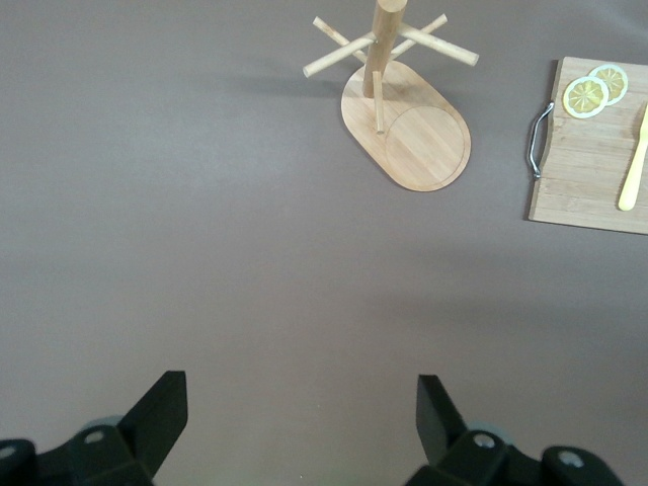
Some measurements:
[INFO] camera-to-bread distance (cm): no bread visible
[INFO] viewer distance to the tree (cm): 59.1
